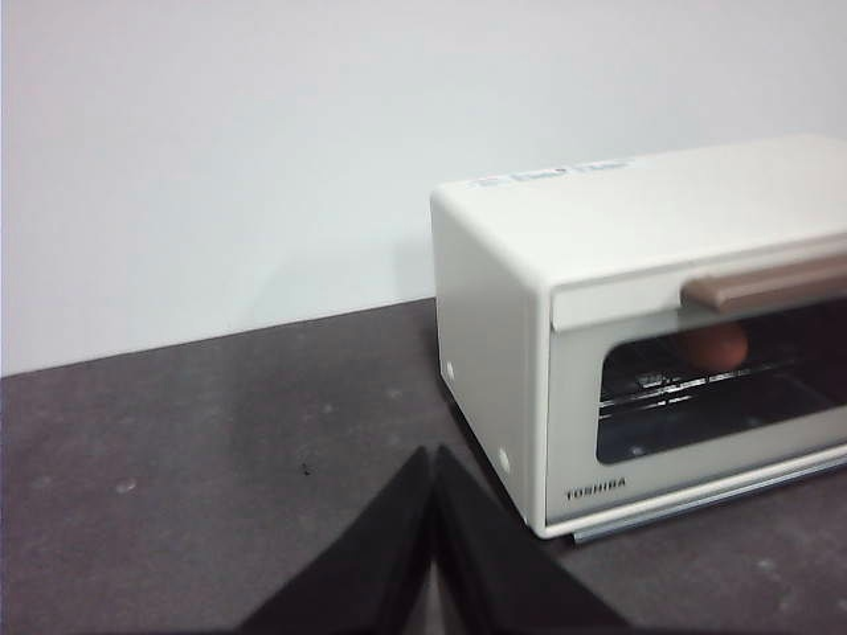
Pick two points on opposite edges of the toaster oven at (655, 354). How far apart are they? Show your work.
Real size ≈ 27.5 cm
Endpoints: (631, 158), (676, 513)
Apparent size = sqrt((676 - 631)^2 + (513 - 158)^2) = 358 px
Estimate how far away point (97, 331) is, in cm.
67.7
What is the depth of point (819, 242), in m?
0.333
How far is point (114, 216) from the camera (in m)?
0.629
